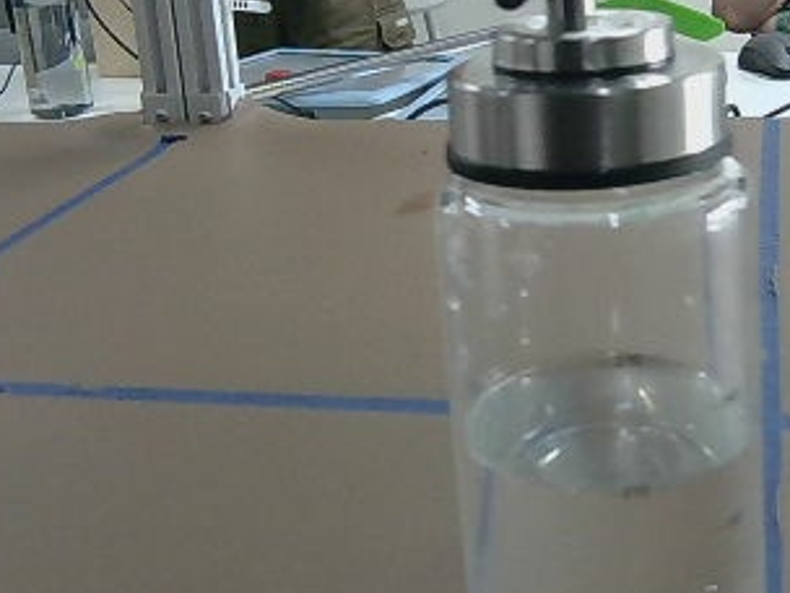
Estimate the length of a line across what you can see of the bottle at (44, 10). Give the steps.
True span ≈ 7.4 cm
Edge pixels: (14, 15), (83, 4)
Apparent span = √((83 - 14)² + (15 - 4)²) = 70 px
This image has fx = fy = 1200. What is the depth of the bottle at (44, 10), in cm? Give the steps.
Depth = focal length × true span / apparent span = 1200 × 7.4 / 70 = 126.9 cm
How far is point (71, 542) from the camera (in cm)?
37.1
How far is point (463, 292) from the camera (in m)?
0.213
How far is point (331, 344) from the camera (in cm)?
49.7
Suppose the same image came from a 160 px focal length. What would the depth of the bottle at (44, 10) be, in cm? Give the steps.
Depth = focal length × true span / apparent span = 160 × 7.4 / 70 = 16.9 cm
